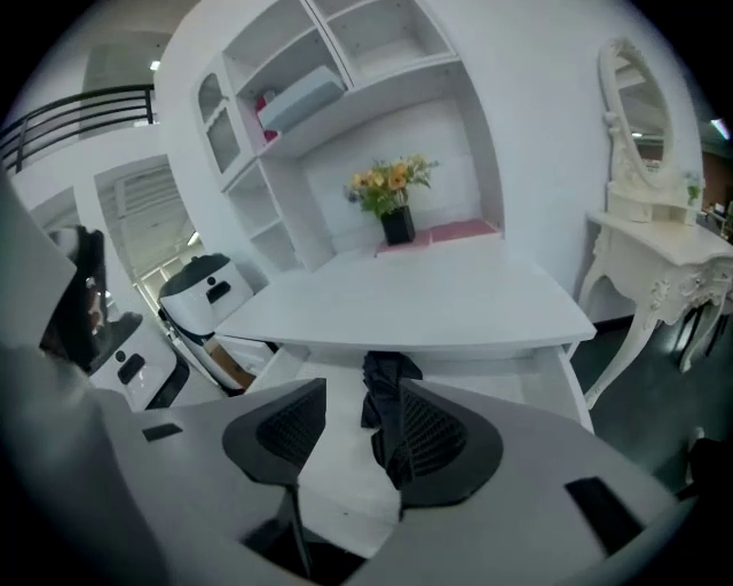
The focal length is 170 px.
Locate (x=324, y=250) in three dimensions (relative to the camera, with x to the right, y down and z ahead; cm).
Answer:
(-19.1, -20.0, 77.8)

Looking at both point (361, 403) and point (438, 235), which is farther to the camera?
point (438, 235)

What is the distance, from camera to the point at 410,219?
563 millimetres

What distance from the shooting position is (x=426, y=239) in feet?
1.793

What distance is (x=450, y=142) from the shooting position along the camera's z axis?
0.461 meters

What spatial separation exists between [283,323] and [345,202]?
0.577 meters

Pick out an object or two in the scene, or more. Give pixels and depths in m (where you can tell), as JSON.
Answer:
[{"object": "umbrella", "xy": [385, 388], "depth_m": 0.257}, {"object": "flower pot", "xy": [394, 196], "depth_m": 0.433}, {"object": "white ornate dressing table", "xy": [659, 247]}]

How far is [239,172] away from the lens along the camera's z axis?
1.656ft

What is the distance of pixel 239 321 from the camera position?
20.47 inches

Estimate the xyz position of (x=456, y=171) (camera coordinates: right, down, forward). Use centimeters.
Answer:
(33.0, -44.6, 51.1)

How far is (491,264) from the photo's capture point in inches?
12.92

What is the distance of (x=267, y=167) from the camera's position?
0.506 metres

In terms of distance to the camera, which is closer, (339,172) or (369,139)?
(369,139)

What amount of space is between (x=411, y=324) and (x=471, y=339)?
0.304ft

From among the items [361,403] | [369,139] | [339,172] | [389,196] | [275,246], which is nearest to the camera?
[361,403]

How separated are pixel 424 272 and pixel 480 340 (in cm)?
22.5

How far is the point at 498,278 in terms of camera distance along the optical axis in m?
0.283

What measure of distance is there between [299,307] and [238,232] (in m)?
0.963
